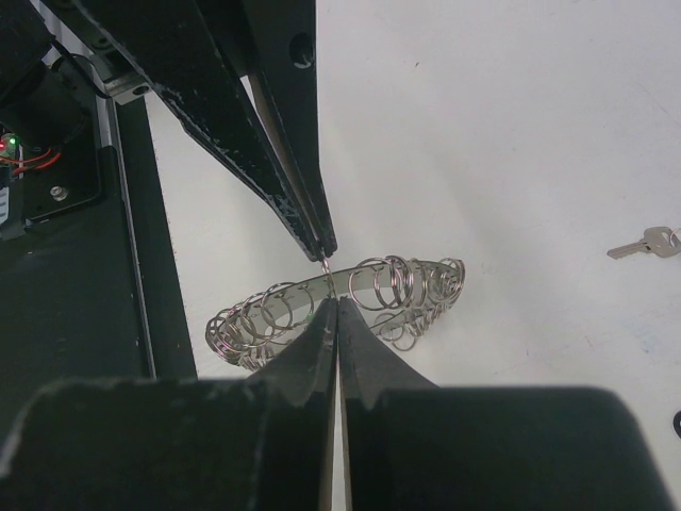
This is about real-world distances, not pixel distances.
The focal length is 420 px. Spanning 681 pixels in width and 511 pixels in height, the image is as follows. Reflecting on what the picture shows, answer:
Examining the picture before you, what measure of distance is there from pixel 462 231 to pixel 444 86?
158mm

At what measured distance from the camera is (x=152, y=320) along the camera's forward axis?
324 mm

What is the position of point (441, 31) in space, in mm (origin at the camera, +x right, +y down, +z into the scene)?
(103, -239, 428)

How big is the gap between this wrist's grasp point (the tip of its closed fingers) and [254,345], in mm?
63

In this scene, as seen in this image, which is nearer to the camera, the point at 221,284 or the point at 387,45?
the point at 221,284

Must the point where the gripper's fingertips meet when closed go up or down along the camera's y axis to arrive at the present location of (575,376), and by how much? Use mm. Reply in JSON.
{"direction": "down", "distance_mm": 60}

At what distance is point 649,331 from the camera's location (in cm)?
28.4

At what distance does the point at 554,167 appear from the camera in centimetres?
34.6

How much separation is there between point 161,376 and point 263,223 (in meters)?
0.142

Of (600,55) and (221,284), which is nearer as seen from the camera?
(221,284)

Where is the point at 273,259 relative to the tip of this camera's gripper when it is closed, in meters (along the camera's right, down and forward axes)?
(-0.053, -0.019, 0.184)

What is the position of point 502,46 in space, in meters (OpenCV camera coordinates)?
(0.161, -0.214, 0.411)

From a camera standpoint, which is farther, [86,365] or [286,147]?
[86,365]

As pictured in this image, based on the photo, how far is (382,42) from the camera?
0.429 meters

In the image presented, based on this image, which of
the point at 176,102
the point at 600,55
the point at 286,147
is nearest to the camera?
the point at 176,102

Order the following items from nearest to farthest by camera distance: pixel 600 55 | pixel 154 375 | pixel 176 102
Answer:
pixel 176 102 → pixel 154 375 → pixel 600 55

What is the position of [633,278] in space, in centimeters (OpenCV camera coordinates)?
(21.4, 1.3, 30.1)

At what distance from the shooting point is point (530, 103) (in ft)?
1.238

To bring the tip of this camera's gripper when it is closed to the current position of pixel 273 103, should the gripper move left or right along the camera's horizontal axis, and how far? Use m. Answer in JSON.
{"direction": "left", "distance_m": 0.018}

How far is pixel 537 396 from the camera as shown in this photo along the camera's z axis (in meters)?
0.033

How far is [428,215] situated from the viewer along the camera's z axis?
33.7 centimetres

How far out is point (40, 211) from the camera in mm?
363

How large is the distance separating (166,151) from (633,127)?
0.421 meters

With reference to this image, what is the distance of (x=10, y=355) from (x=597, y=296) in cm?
44.1

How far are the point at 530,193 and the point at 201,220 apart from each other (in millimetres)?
276

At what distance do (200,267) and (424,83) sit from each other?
10.62 inches

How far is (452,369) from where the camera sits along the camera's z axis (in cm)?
28.6
